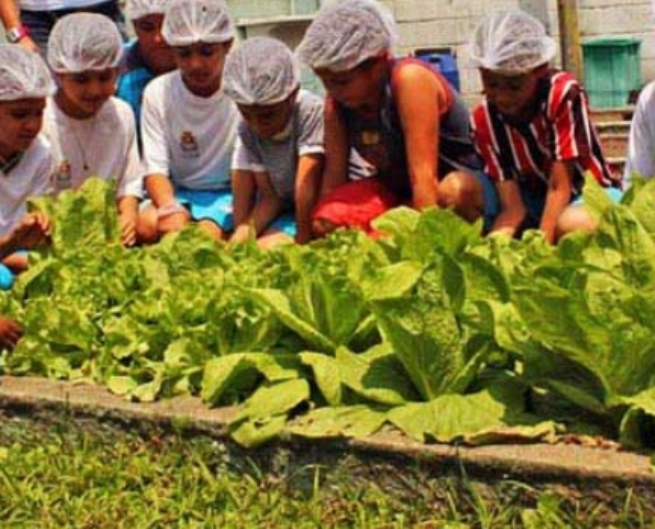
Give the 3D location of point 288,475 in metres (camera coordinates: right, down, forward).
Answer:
(-0.10, 0.52, 3.44)

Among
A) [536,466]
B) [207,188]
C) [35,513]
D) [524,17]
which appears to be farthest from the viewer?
[207,188]

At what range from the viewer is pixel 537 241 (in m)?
3.99

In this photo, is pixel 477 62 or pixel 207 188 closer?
pixel 477 62

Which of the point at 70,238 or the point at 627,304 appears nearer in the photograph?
the point at 627,304

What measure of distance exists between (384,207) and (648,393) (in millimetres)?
2328

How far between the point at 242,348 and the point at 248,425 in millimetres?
404

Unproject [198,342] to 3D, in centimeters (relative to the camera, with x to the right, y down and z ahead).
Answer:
(-36, 22, 389)

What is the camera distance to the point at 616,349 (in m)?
3.06

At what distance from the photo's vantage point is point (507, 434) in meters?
3.13

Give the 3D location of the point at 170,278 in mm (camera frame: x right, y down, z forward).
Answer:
(-503, 46, 4437)

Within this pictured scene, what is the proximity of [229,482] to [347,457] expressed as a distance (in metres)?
0.36

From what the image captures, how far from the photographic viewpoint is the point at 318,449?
11.1 feet

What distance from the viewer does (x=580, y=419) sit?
3225 millimetres

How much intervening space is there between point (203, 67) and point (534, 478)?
331cm

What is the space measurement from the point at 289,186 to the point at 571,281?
266cm

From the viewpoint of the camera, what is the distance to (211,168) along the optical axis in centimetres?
610

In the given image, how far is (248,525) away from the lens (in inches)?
130

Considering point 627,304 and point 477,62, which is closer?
point 627,304

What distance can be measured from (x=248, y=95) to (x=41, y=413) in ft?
6.21

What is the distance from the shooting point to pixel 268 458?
3469 mm

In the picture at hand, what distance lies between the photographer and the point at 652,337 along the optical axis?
120 inches

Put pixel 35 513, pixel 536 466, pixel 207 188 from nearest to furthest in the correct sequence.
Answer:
pixel 536 466 → pixel 35 513 → pixel 207 188
